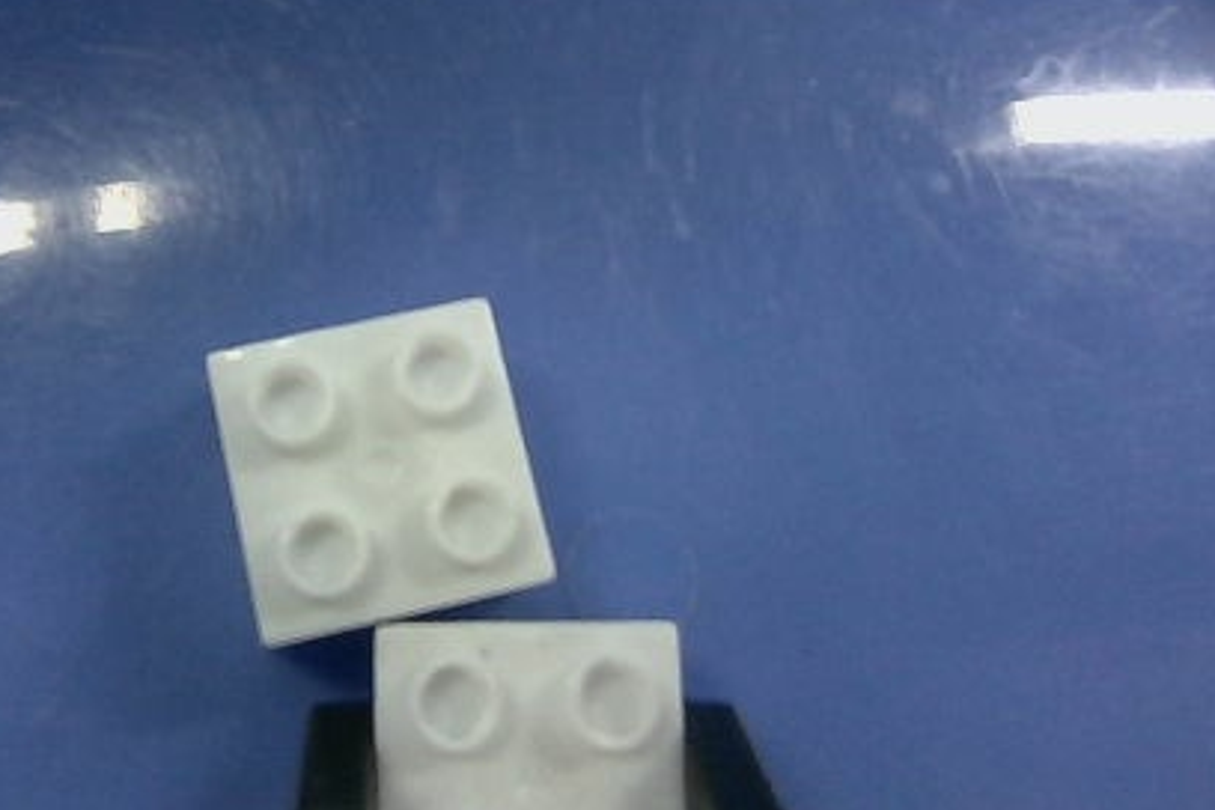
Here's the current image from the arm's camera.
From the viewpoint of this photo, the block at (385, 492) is 0.148 m away.
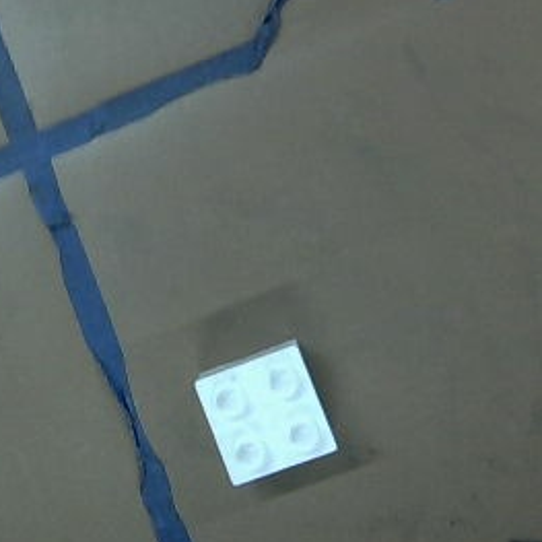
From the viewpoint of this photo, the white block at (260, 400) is 0.272 m away.
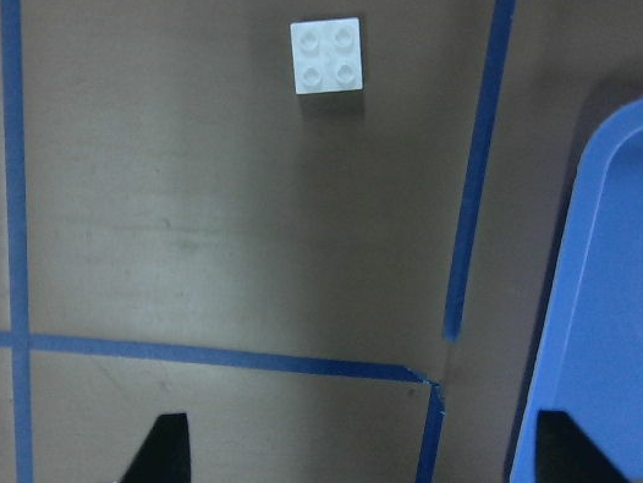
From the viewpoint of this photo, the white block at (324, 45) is 0.280 m away.
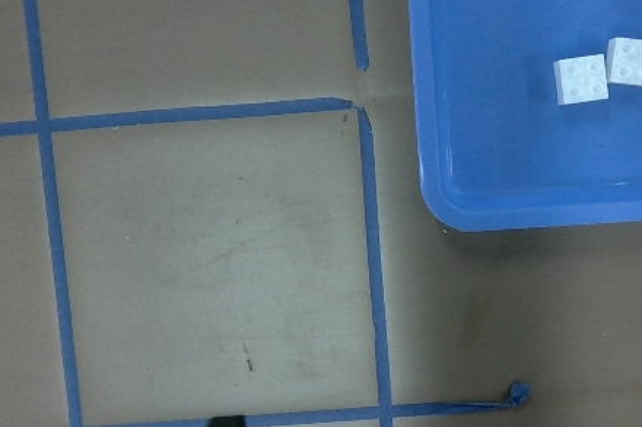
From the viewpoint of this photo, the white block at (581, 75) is 0.483 m away.
